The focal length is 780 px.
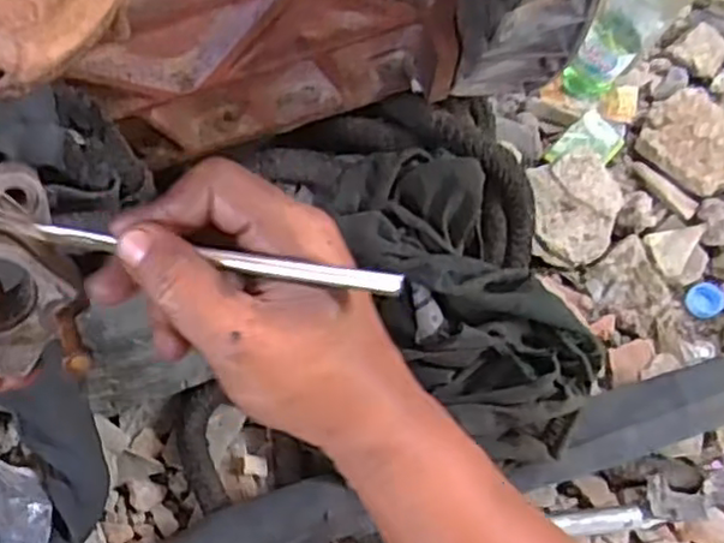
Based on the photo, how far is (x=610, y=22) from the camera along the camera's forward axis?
2.478 feet

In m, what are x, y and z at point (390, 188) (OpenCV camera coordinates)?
(0.018, -0.056, 0.591)

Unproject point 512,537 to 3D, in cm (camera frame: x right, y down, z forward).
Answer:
(5.4, 9.8, 28.2)

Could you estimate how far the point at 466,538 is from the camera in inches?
10.93

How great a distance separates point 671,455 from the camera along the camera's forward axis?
2.395 ft

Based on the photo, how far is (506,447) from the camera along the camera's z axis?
2.013ft

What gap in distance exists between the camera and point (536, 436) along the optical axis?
0.631m

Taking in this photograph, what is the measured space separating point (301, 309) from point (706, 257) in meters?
0.640

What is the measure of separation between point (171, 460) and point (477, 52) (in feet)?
1.296

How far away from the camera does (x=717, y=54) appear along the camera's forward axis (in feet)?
2.923

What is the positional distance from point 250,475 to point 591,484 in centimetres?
30.6

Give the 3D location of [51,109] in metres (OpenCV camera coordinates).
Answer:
(-0.192, -0.097, 0.479)

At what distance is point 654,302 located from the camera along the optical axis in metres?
0.785

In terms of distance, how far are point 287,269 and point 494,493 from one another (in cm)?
11.3

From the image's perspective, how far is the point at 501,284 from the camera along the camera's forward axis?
63.1 cm

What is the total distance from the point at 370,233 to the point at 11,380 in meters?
0.308

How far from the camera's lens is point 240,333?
266 mm

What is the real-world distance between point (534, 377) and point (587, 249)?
225 millimetres
